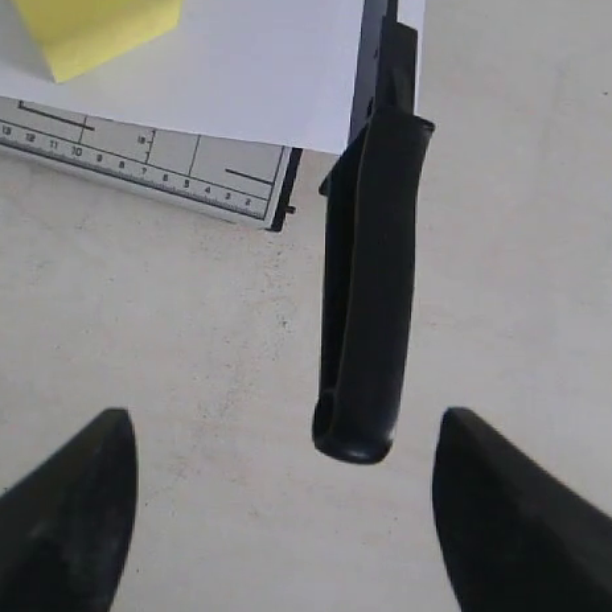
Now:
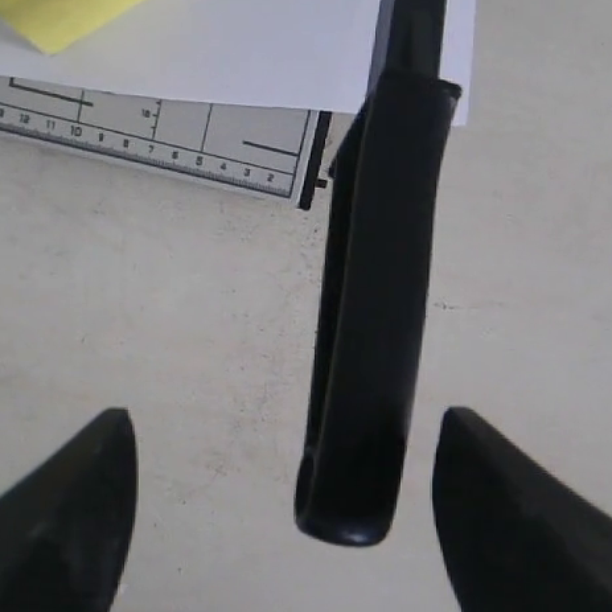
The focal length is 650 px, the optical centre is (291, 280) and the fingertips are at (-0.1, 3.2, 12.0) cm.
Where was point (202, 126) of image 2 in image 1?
[191, 154]
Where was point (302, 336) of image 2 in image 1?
[261, 348]
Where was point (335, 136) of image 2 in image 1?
[305, 169]
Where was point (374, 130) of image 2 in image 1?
[370, 152]
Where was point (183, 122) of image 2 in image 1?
[174, 149]
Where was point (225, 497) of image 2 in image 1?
[186, 499]
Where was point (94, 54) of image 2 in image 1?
[98, 86]
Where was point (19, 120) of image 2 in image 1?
[24, 139]
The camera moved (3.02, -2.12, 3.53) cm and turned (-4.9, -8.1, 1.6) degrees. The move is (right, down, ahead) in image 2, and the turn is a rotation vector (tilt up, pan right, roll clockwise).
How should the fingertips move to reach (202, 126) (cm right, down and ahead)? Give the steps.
Match in image 1: (191, 154)
Lens distortion: small
Corrected for the turn = (191, 154) rotated by (4.9, 8.1, -1.6) degrees = (278, 99)
Shift in x = 278 − 202 = 76 px
Pixels from centre = 278 − 291 = -13 px
Depth = (focal length × move right − pixels from centre × move ahead) / shift = (650 × 3.02 − (-13) × 3.53) / 76 = (1963 − (-45.89)) / 76 = 2008.89 / 76 = 26.4 cm
Right of the camera = (x − centre x) × depth / focal length = (202 − 291) × 26.4 / 650 = -3.6 cm
Down from the camera = (y − centre y) × depth / focal length = (126 − 280) × 26.4 / 650 = -6.3 cm
Offset = (right, down, depth) − fingertips = (-3.6, -6.3, 26.4) − (-0.1, 3.2, 12.0) = (-3.5, -9.5, 14.4) cm
Between the fingers? no
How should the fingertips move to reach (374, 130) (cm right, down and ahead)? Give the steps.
Match in image 1: (370, 152)
Lens distortion: small
Corrected for the turn = (370, 152) rotated by (4.9, 8.1, -1.6) degrees = (464, 85)
Shift in x = 464 − 374 = 90 px
Pixels from centre = 464 − 291 = 173 px
Depth = (focal length × move right − pixels from centre × move ahead) / shift = (650 × 3.02 − 173 × 3.53) / 90 = (1963 − 610.69) / 90 = 1352.31 / 90 = 15.0 cm
Right of the camera = (x − centre x) × depth / focal length = (374 − 291) × 15.0 / 650 = 1.9 cm
Down from the camera = (y − centre y) × depth / focal length = (130 − 280) × 15.0 / 650 = -3.5 cm
Offset = (right, down, depth) − fingertips = (1.9, -3.5, 15.0) − (-0.1, 3.2, 12.0) = (2.0, -6.7, 3.0) cm
Between the fingers? no
